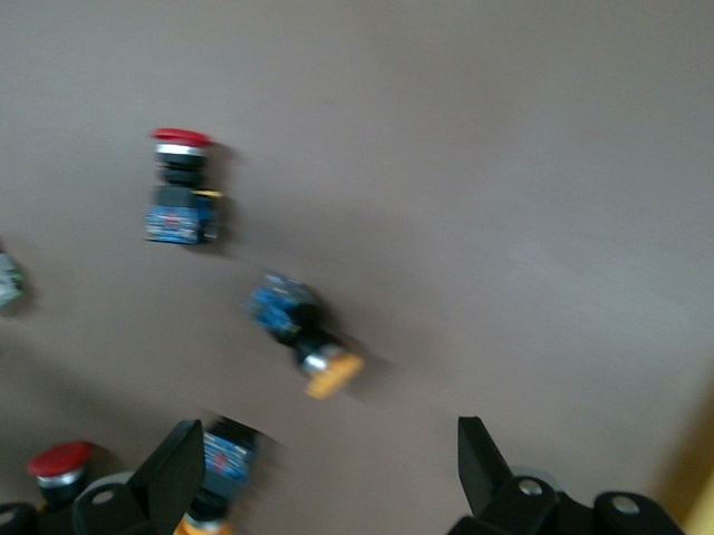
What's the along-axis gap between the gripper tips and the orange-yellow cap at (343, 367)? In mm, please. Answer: 100
